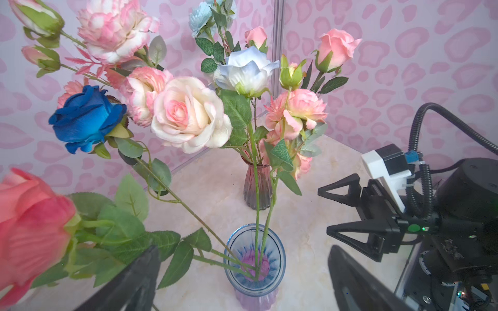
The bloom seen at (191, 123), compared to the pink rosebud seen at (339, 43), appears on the left side in the image.
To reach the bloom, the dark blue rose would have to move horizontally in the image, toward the right.
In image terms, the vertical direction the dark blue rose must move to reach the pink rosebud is up.
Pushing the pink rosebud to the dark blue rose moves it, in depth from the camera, closer
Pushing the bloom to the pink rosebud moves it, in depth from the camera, farther
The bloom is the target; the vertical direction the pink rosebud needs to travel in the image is down.
